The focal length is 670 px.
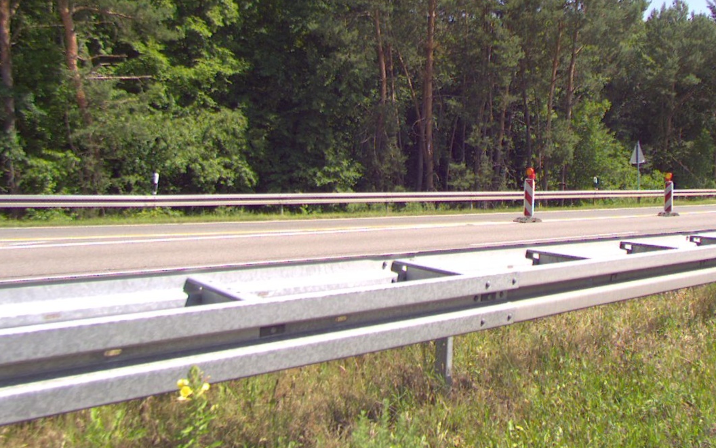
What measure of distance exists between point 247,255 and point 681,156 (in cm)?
4438

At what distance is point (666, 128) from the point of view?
48.0m

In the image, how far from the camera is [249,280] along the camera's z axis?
24.8 feet

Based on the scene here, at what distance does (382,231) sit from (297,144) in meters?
15.2

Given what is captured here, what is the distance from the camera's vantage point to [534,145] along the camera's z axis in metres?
39.1

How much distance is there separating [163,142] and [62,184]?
3.60 meters

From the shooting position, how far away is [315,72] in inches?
1093

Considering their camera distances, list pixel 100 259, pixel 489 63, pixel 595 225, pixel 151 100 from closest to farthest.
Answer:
pixel 100 259, pixel 595 225, pixel 151 100, pixel 489 63

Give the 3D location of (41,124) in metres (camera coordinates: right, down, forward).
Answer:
(-10.66, -3.25, 23.10)

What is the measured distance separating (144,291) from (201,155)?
19.4 meters

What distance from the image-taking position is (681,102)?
45987 millimetres

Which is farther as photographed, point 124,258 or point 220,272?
point 124,258

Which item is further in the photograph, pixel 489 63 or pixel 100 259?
pixel 489 63

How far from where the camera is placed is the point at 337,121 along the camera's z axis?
3053 cm

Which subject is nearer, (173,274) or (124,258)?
(173,274)

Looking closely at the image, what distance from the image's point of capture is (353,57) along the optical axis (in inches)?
1028

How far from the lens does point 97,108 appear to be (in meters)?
23.5

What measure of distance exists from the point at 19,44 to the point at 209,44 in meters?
7.53

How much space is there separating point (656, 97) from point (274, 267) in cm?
4963

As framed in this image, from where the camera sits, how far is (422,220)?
61.7 ft

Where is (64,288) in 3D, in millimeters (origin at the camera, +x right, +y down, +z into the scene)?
(-2932, 611, 6947)

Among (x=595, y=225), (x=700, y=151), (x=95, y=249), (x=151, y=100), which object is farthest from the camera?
(x=700, y=151)

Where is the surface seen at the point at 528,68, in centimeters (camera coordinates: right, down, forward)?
(923, -809, 3561)
